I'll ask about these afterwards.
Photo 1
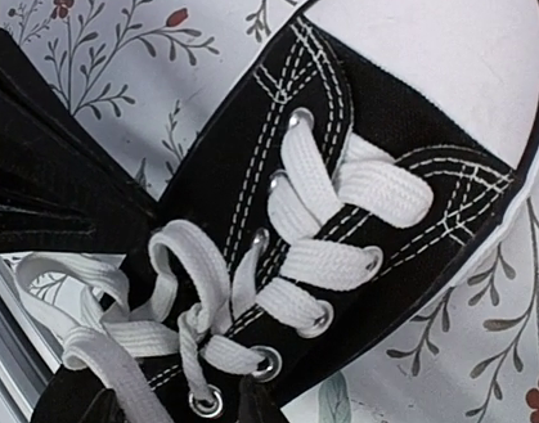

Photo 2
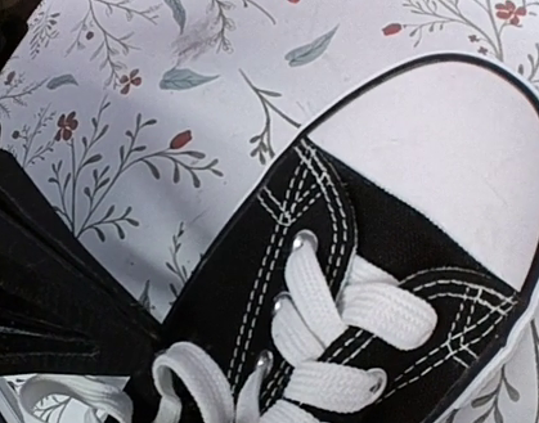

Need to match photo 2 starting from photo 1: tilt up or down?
up
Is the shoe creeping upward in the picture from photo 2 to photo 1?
yes
